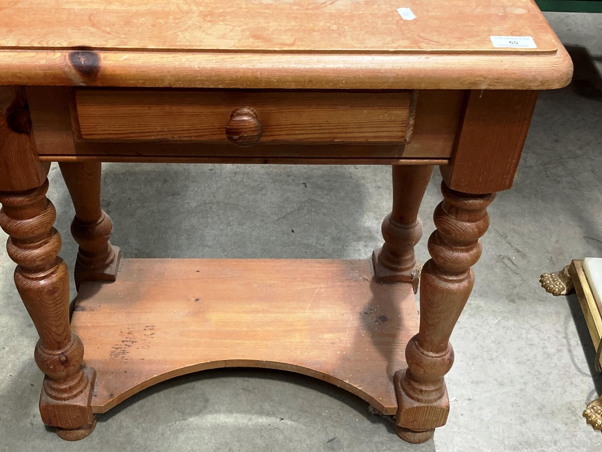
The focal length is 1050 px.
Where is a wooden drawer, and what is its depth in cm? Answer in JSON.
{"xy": [245, 116], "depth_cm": 127.3}
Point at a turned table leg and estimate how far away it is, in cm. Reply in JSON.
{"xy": [48, 310], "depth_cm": 149.3}
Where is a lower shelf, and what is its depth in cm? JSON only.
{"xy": [244, 323], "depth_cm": 176.0}
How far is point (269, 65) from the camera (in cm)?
122.3
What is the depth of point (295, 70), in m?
1.223
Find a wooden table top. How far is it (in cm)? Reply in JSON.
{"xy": [245, 11], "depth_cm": 130.7}
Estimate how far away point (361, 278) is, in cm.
184.7
